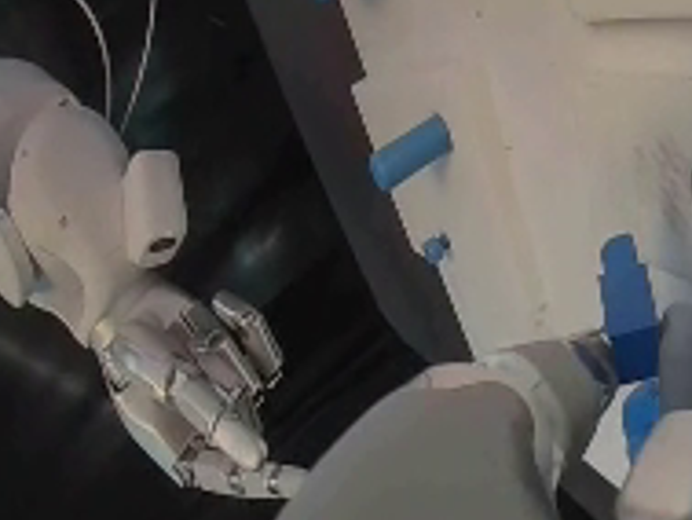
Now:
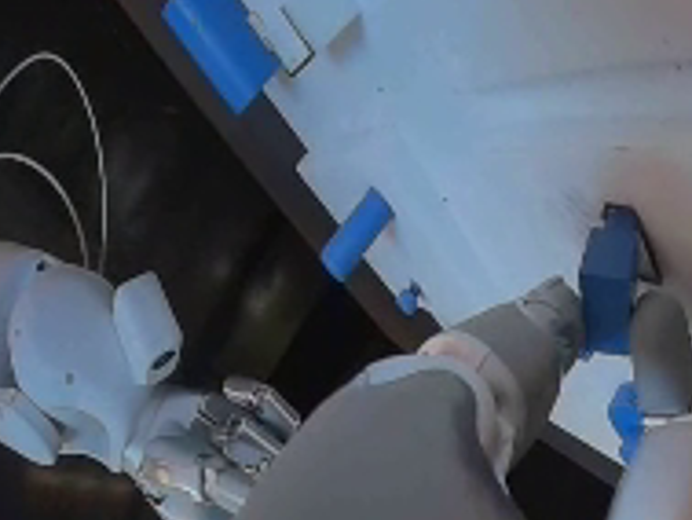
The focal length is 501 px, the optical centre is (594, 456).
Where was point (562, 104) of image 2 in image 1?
[679, 55]
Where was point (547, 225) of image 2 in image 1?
[628, 179]
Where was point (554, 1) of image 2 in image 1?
out of view
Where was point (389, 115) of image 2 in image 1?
[479, 42]
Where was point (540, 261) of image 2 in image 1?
[598, 224]
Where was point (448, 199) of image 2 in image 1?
[513, 145]
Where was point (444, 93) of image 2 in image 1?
[552, 25]
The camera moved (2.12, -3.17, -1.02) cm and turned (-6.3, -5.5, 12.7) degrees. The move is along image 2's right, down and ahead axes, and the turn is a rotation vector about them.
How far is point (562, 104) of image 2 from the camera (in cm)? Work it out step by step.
Match in image 1: (679, 55)
Lens distortion: too large to triangulate
Depth ≈ 11.7 cm
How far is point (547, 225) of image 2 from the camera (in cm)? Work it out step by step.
Match in image 1: (628, 179)
Lens distortion: too large to triangulate
Depth ≈ 16.1 cm
